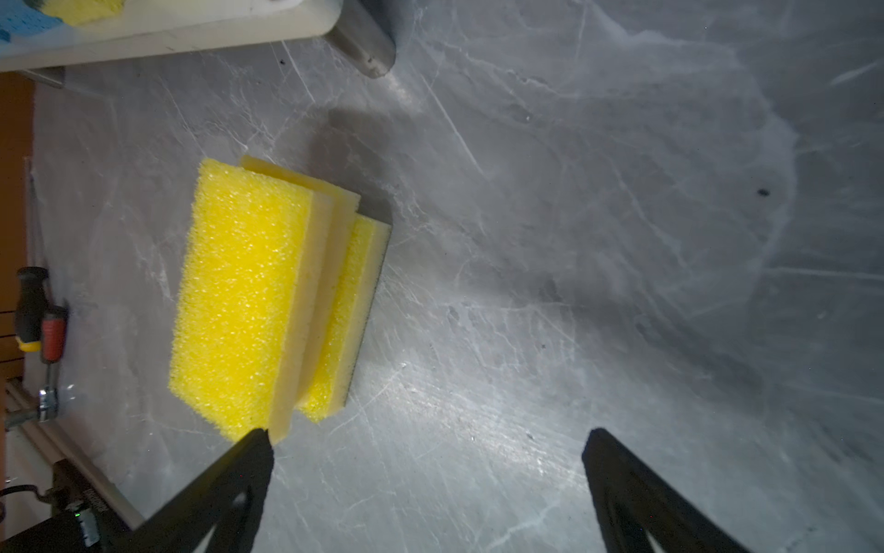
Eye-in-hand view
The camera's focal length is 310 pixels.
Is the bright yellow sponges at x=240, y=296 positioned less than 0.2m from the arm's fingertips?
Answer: Yes.
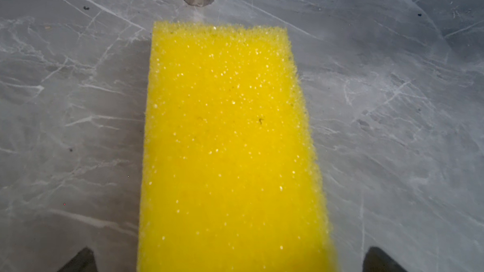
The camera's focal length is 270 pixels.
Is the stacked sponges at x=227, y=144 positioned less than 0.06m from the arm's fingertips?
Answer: Yes.
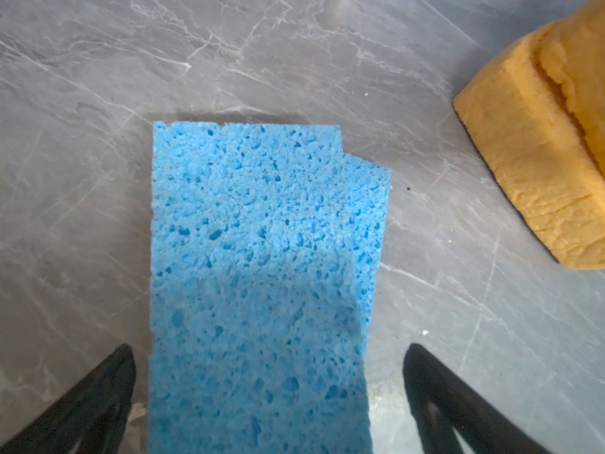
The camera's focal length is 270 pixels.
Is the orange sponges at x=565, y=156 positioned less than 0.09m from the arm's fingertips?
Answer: No.
